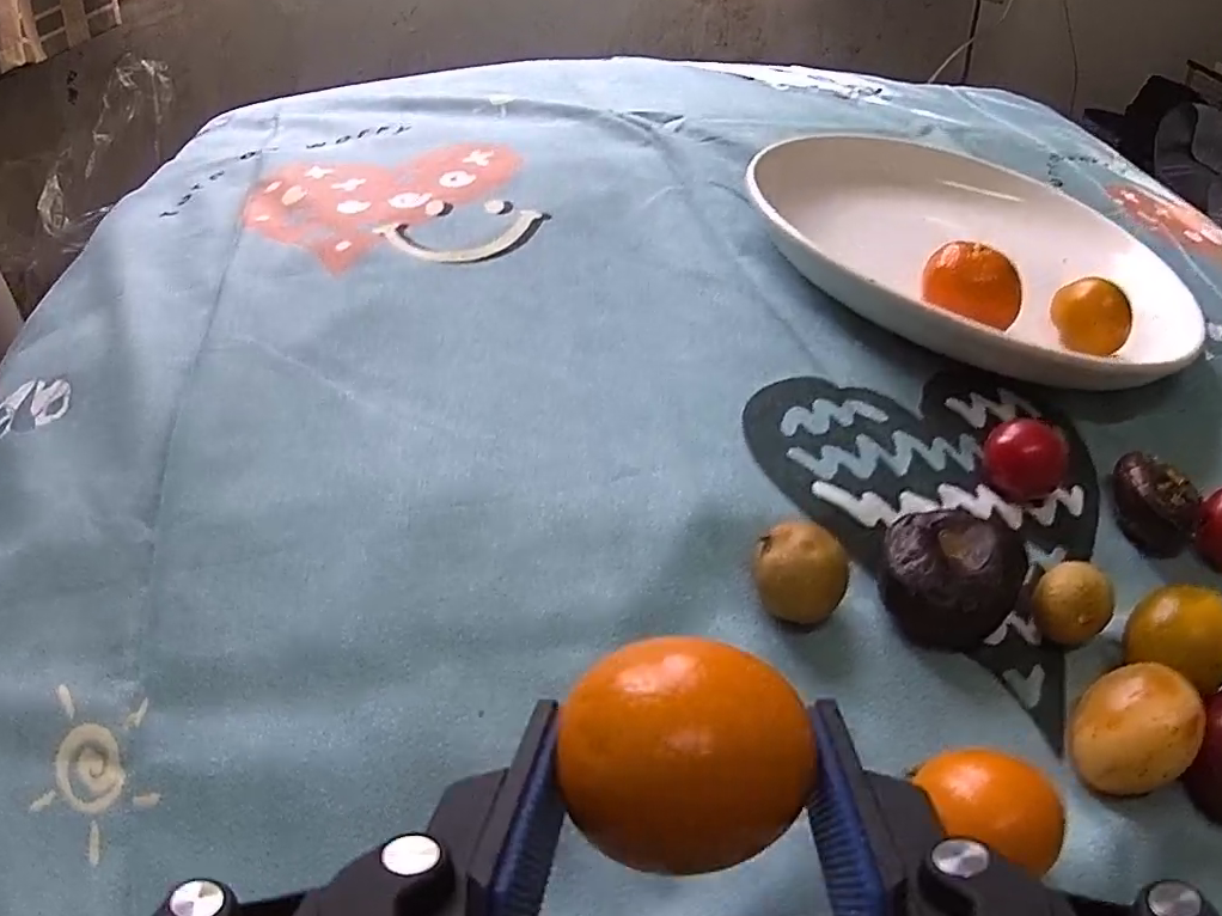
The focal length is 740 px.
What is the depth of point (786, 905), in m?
0.149
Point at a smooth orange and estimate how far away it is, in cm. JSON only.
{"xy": [686, 753], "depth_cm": 9.8}
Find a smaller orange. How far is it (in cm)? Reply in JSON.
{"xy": [995, 810], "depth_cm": 14.1}
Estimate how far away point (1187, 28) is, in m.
0.996
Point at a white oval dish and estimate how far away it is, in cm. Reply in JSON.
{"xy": [875, 191], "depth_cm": 40.4}
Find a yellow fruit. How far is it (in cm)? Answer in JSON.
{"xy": [1138, 730], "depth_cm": 15.7}
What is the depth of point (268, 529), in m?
0.195
